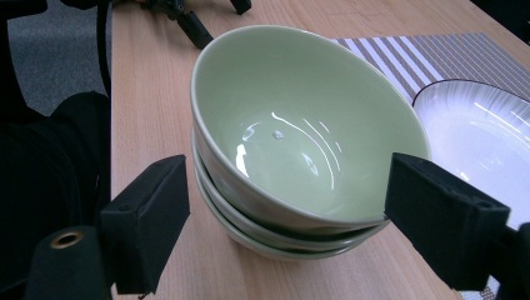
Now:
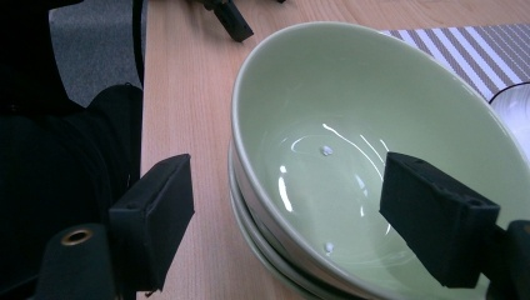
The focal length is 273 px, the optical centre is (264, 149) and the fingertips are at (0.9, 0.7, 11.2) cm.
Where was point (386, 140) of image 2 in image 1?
[328, 126]
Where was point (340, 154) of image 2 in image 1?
[290, 137]
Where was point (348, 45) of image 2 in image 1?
[291, 45]
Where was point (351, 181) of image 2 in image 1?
[300, 159]
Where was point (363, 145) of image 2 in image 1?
[309, 130]
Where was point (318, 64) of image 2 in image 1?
[268, 61]
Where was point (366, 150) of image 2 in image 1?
[312, 134]
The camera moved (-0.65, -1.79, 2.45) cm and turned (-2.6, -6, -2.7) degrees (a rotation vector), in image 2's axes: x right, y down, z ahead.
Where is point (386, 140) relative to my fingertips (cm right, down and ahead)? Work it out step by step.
Same point in image 1: (328, 126)
Lens distortion: small
Corrected for the turn = (328, 126) rotated by (2.6, 6, 2.7) degrees = (361, 116)
Shift in x = 361 - 386 = -25 px
Pixels from centre = 361 - 264 = 97 px
Depth = (focal length × move right - pixels from centre × move ahead) / shift = (273 × (-0.65) - 97 × 2.45) / (-25) = (-177.45 - 237.65) / (-25) = -415.1 / (-25) = 16.6 cm
Right of the camera = (x - centre x) × depth / focal length = (386 - 264) × 16.6 / 273 = 7.4 cm
Down from the camera = (y - centre y) × depth / focal length = (140 - 149) × 16.6 / 273 = -0.5 cm
From the fingertips = (right, down, depth) - fingertips = (7.4, -0.5, 16.6) - (0.9, 0.7, 11.2) = (6.5, -1.2, 5.4) cm
Between the fingers? no
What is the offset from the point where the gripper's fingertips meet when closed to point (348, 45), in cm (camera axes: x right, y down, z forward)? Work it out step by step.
Same point in image 1: (291, 45)
Lens distortion: small
Corrected for the turn = (291, 45) rotated by (2.6, 6, 2.7) degrees = (326, 31)
Shift in x = 326 - 348 = -22 px
Pixels from centre = 326 - 264 = 62 px
Depth = (focal length × move right - pixels from centre × move ahead) / shift = (273 × (-0.65) - 62 × 2.45) / (-22) = (-177.45 - 151.9) / (-22) = -329.35 / (-22) = 15.0 cm
Right of the camera = (x - centre x) × depth / focal length = (348 - 264) × 15.0 / 273 = 4.6 cm
Down from the camera = (y - centre y) × depth / focal length = (45 - 149) × 15.0 / 273 = -5.7 cm
From the fingertips = (right, down, depth) - fingertips = (4.6, -5.7, 15.0) - (0.9, 0.7, 11.2) = (3.7, -6.4, 3.8) cm
Between the fingers? no
